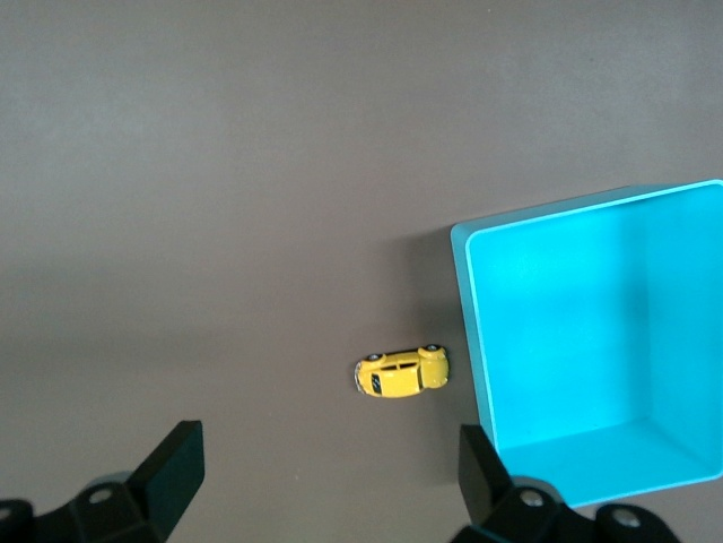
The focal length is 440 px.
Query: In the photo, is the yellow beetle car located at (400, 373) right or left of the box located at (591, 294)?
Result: left
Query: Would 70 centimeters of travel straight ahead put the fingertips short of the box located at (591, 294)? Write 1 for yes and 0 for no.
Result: 0
